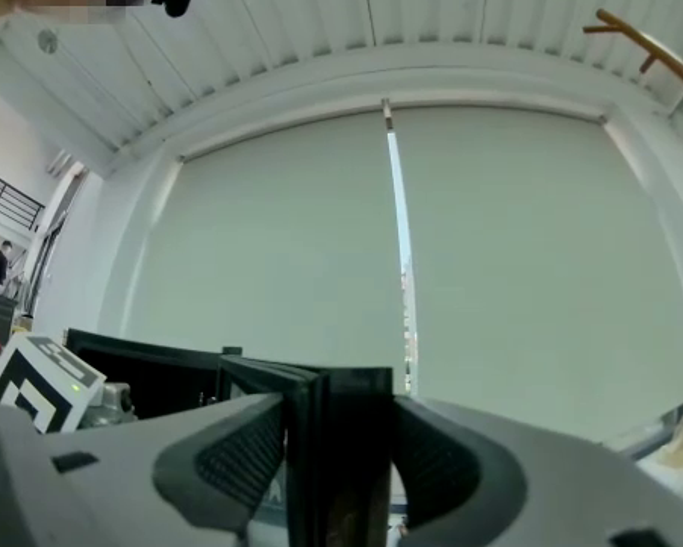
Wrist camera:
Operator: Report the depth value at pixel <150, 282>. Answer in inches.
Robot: It's about 49.4 inches away.
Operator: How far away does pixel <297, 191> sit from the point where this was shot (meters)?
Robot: Pixel <297, 191> sits about 1.214 meters away.
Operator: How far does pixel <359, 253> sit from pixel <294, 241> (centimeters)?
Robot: Just about 33.3 centimeters.
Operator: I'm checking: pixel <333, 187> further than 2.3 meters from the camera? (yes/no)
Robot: No.
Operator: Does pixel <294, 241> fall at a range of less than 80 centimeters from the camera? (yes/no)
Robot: No.
